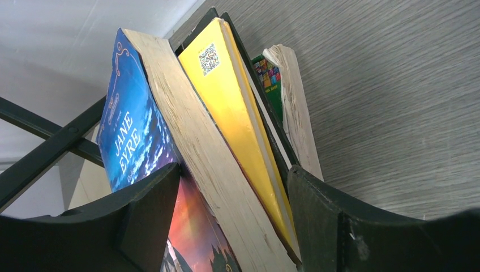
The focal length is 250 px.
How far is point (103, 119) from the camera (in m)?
0.247
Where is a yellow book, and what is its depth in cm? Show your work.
Location: (210, 59)
Edges: (200, 33), (282, 239)
Apparent size = √((282 - 200)² + (239 - 33)²) = 222 px
Actual size ≈ 15.2 cm
Distance from the camera = focal length × actual size / apparent size = 250 × 15.2 / 222 = 17.1 cm
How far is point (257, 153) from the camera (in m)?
0.151
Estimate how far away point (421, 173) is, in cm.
17.9
